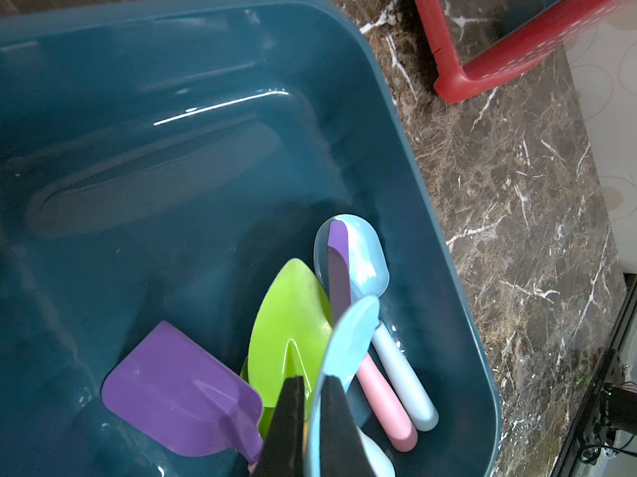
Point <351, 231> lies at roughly 223 millimeters from the camera.
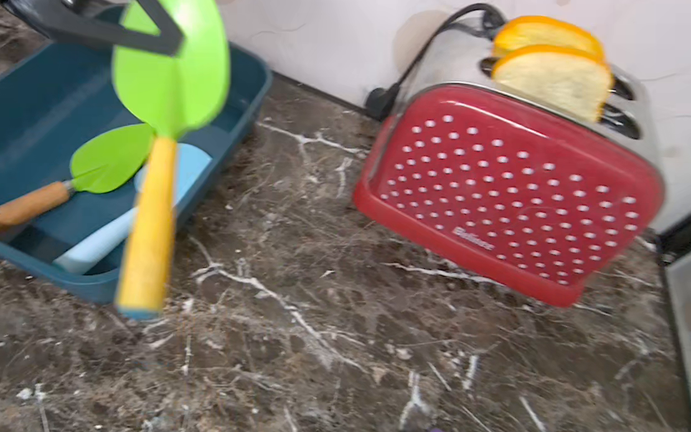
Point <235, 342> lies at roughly 395 millimeters from the camera.
